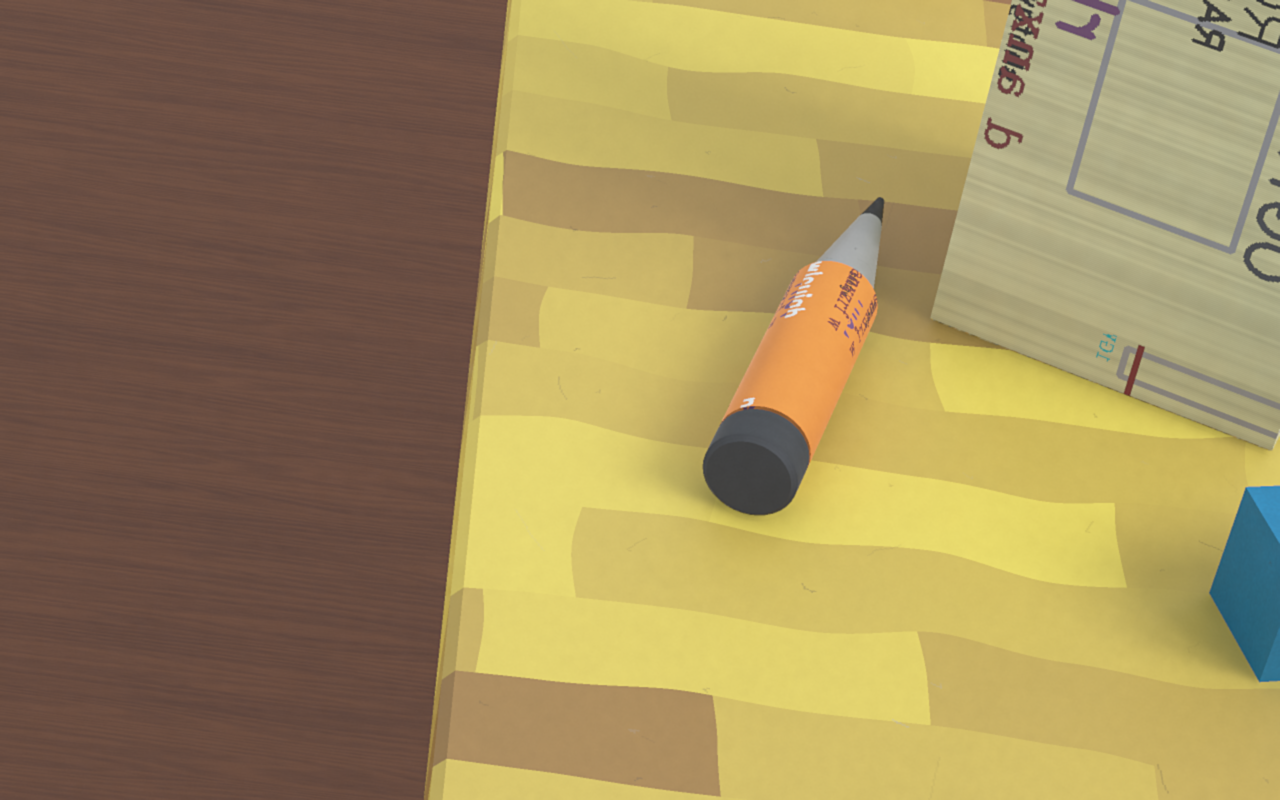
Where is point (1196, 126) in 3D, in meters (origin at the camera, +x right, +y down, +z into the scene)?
(0.101, -0.050, 0.568)

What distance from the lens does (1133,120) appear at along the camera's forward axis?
57.3cm

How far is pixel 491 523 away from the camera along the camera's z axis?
54.6cm

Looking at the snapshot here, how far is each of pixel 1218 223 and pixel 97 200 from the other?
164.6 cm

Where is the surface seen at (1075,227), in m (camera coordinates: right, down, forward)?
(0.082, -0.033, 0.590)

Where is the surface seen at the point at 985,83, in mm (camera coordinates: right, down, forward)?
(77, -70, 692)

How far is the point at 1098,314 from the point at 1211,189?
1.46 inches

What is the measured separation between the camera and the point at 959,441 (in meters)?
0.585

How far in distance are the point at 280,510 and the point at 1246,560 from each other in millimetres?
1409

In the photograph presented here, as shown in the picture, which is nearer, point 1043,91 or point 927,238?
point 1043,91

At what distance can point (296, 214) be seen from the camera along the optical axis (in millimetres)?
2171

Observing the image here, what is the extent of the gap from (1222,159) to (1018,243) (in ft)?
0.151

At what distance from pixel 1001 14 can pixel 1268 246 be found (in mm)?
159

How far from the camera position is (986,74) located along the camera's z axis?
69.5 centimetres

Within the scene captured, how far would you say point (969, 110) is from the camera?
682mm

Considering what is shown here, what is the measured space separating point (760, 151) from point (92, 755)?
1148 millimetres

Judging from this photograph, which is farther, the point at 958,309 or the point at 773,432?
the point at 958,309

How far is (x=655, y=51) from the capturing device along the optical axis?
681mm

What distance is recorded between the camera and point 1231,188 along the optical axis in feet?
1.876

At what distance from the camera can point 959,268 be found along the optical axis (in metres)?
0.606
